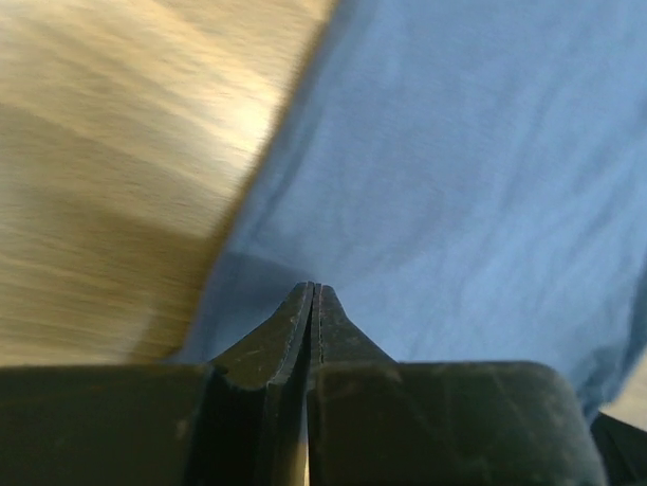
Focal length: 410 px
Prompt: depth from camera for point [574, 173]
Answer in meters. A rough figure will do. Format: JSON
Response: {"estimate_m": 0.26}

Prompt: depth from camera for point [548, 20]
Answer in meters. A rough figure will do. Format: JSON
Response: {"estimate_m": 0.20}

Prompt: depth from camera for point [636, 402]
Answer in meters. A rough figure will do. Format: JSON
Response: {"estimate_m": 0.54}

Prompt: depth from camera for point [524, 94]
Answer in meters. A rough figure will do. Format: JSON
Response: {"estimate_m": 0.21}

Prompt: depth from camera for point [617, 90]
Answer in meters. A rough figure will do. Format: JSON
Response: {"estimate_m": 0.25}

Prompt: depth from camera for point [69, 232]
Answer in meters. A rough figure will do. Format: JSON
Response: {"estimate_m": 0.12}

